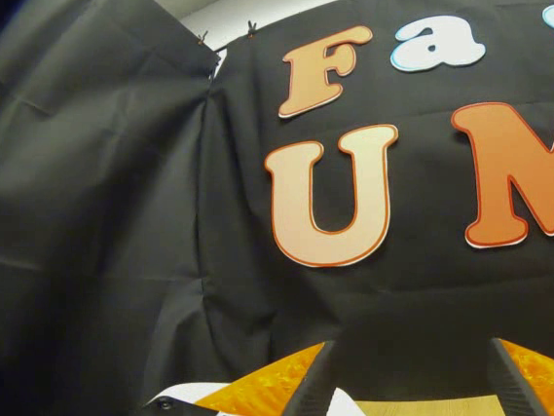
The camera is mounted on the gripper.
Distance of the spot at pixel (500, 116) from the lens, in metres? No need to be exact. 0.45 m.
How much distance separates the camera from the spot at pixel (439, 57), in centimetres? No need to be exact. 59 cm.
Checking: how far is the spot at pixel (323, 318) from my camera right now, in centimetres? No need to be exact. 66 cm.
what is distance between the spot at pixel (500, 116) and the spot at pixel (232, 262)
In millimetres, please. 770 mm.
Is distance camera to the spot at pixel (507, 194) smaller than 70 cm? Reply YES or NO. YES.
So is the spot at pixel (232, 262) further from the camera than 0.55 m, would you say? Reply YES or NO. YES.
